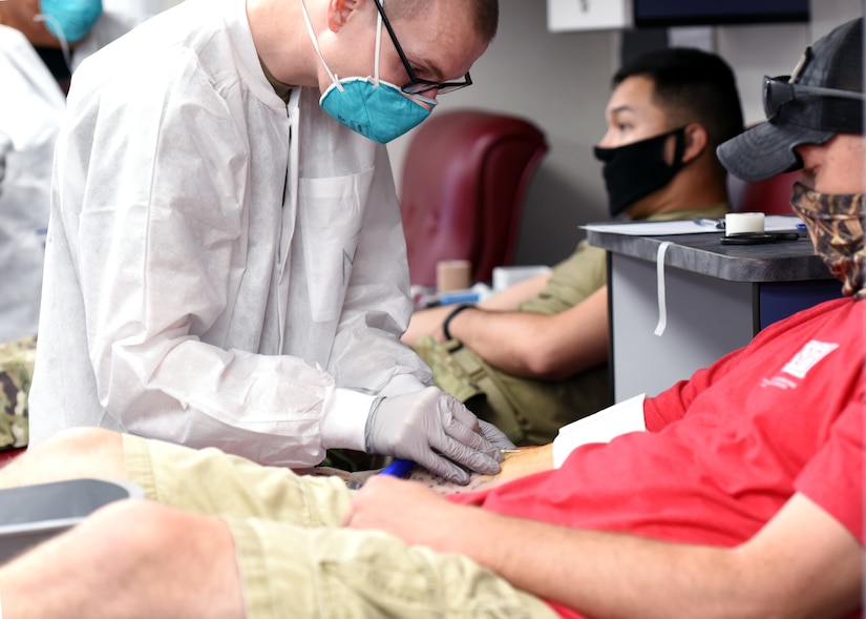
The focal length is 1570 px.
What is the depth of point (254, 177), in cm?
196.2
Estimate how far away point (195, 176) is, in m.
1.867
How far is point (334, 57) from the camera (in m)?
1.908
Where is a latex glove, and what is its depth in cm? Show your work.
Position in the image: (434, 434)
Endpoints: (370, 414), (501, 455)
Size in pixels = √((501 - 370)² + (455 - 414)²) = 137 px
Physical size ≈ 15.9 cm
Distance from the camera = focal length · physical size / size in pixels = 1570 · 15.9 / 137 = 182.2 cm
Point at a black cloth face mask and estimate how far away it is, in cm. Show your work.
Position in the image: (638, 168)
Endpoints: (608, 190), (684, 137)
Size in pixels = √((684 - 608)² + (190 - 137)²) = 93 px
Physical size ≈ 15.0 cm
Distance from the camera = focal length · physical size / size in pixels = 1570 · 15.0 / 93 = 253.2 cm
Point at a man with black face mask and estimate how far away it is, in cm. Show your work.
Position in the image: (567, 304)
Endpoints: (482, 417), (721, 61)
Size in pixels = √((721 - 482)² + (417 - 61)²) = 429 px
Physical size ≈ 68.7 cm
Distance from the camera = focal length · physical size / size in pixels = 1570 · 68.7 / 429 = 251.4 cm
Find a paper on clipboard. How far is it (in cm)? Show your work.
Position in the image: (685, 226)
Endpoints: (583, 228), (801, 222)
Size in pixels = √((801 - 583)² + (228 - 222)²) = 218 px
Physical size ≈ 29.8 cm
Distance from the camera = focal length · physical size / size in pixels = 1570 · 29.8 / 218 = 214.6 cm
